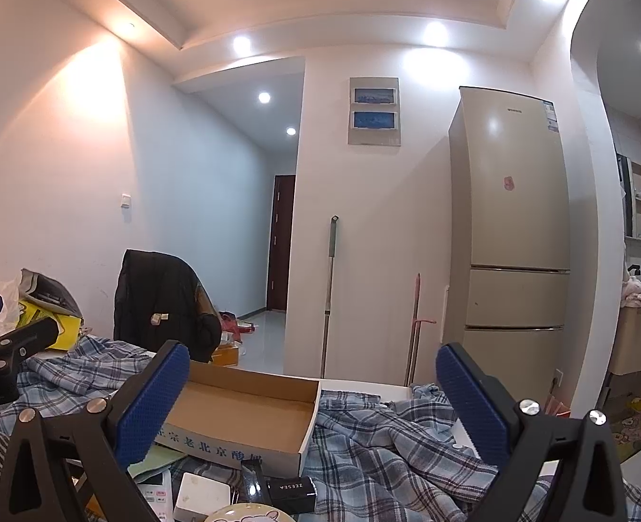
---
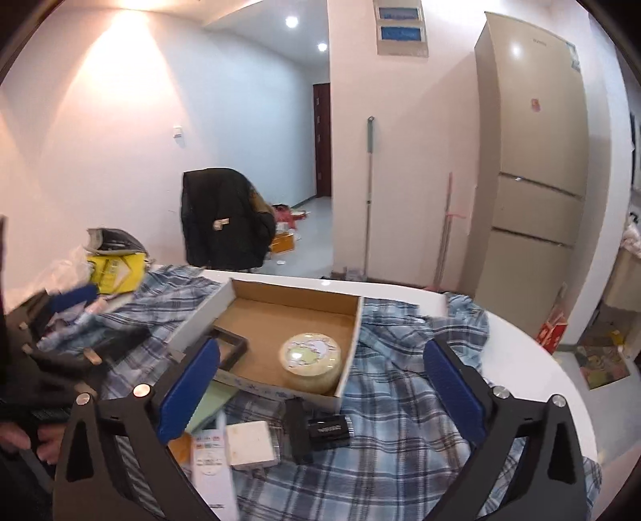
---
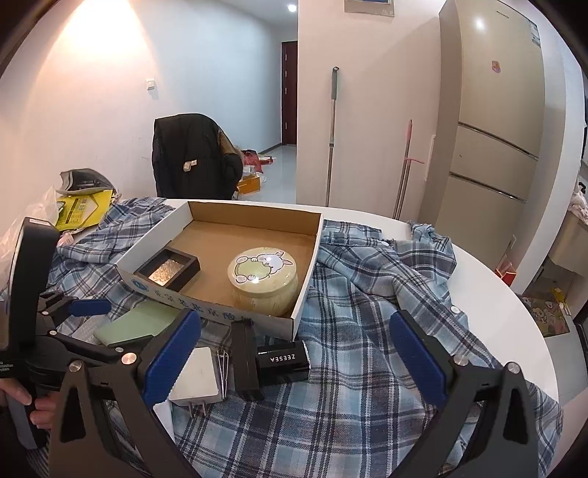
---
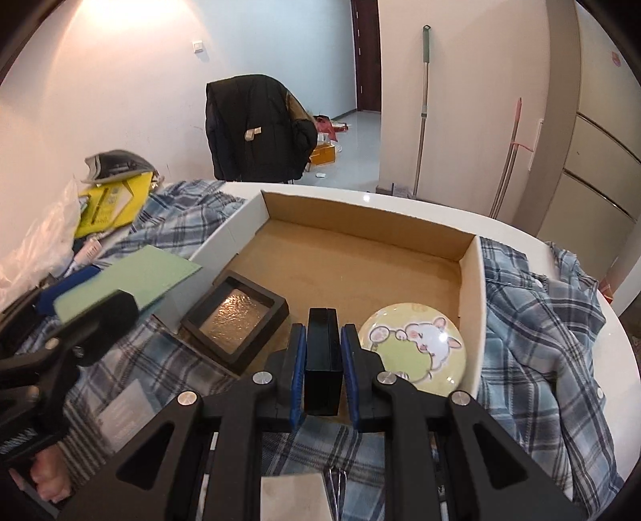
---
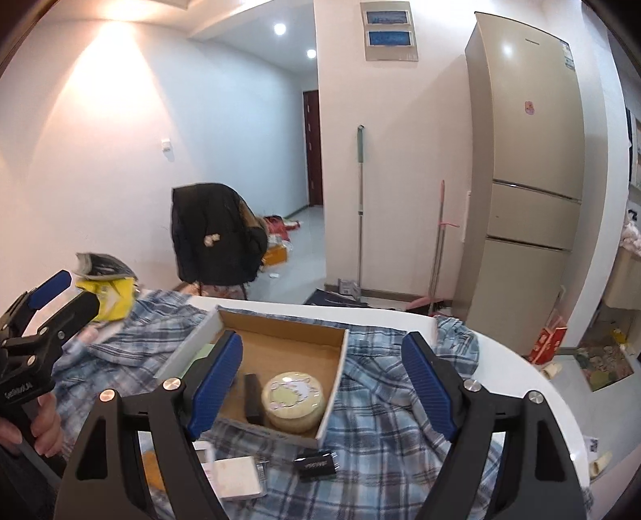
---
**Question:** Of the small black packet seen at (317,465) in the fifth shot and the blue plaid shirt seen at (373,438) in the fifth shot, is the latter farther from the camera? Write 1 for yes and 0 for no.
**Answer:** 1

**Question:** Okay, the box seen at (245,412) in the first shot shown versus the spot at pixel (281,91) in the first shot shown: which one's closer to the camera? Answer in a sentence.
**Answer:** It looks like the box seen at (245,412) in the first shot shown is nearer.

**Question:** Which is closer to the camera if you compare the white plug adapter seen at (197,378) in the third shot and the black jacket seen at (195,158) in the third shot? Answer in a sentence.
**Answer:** The white plug adapter is the nearer one.

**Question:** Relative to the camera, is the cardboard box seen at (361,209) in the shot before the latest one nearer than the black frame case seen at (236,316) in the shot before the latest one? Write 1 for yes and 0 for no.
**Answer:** 0

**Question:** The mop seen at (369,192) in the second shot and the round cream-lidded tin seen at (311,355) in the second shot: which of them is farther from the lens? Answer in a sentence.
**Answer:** The mop is the farther one.

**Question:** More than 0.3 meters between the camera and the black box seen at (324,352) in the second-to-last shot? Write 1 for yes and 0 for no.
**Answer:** 0

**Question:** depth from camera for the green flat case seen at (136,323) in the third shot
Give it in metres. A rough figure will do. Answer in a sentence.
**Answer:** It's roughly 0.2 meters from the lens.

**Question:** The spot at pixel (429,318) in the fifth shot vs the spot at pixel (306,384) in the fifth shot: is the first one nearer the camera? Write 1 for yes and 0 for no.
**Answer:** 0

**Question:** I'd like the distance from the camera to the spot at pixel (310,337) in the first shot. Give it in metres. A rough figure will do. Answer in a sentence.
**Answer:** The depth is 1.7 meters.

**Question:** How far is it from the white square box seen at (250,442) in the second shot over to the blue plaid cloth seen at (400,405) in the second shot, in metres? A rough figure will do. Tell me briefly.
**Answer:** Approximately 0.2 meters.

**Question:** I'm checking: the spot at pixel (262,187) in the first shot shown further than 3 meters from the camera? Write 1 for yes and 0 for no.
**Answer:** 1

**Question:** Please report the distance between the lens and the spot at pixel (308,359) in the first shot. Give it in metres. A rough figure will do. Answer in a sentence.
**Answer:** The spot at pixel (308,359) in the first shot sits about 1.7 meters away.

